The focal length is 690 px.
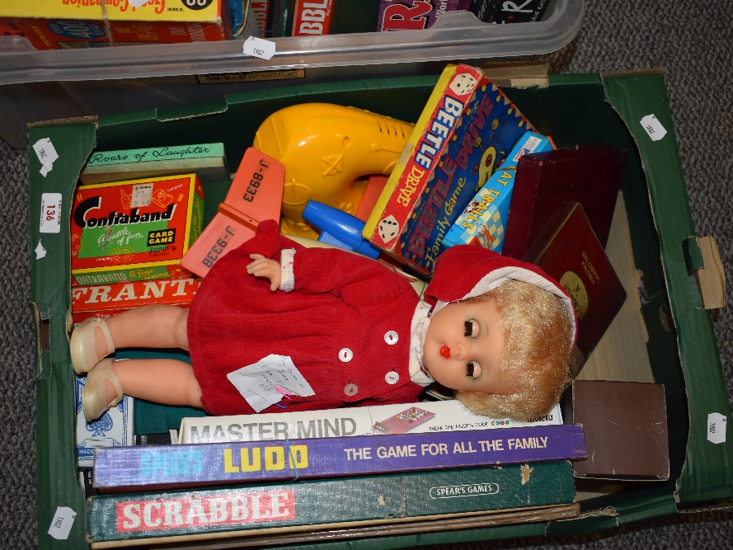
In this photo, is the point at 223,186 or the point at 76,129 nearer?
the point at 76,129

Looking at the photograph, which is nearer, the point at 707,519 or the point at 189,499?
the point at 189,499

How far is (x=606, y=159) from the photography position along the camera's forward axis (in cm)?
98

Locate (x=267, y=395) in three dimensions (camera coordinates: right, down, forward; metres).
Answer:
(-0.12, 0.15, 0.85)

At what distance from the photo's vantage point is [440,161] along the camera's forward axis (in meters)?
0.91

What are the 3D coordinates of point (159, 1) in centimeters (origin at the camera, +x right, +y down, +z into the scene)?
(-25, -33, 82)

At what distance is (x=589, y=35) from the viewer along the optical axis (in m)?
1.26

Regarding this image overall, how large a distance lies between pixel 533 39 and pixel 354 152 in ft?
0.91

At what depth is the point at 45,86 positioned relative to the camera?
3.01ft

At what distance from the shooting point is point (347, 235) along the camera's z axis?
0.96m

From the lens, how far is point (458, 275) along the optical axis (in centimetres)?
81

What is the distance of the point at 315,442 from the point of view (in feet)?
2.32

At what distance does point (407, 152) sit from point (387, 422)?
1.15 feet

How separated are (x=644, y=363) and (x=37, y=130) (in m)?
0.89

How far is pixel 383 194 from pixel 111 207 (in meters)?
0.37

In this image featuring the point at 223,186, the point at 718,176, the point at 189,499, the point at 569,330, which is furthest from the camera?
the point at 718,176

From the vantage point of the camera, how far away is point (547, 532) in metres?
0.82

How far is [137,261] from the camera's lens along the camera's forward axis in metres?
0.91

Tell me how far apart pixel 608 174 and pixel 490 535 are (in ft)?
1.73

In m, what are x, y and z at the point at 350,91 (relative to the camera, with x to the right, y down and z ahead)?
(-0.02, -0.25, 0.95)

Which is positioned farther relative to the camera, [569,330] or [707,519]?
[707,519]

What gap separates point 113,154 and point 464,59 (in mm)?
497

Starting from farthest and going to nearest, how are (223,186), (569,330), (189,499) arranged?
1. (223,186)
2. (569,330)
3. (189,499)
